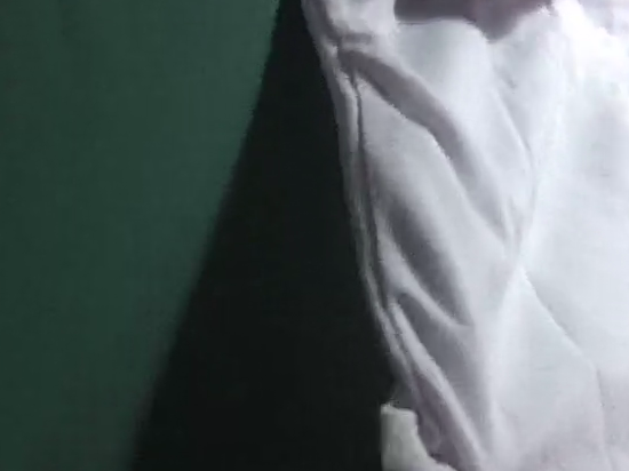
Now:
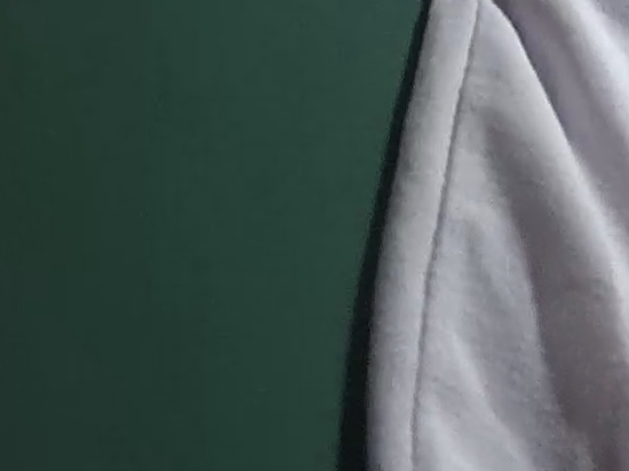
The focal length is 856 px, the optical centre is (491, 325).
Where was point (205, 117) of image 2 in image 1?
[110, 230]
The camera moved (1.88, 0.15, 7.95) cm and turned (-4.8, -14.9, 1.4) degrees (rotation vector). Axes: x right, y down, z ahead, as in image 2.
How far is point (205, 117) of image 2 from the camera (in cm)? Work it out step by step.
In image 1: (110, 230)
Lens distortion: too large to triangulate
Depth by eye ≈ 21.8 cm
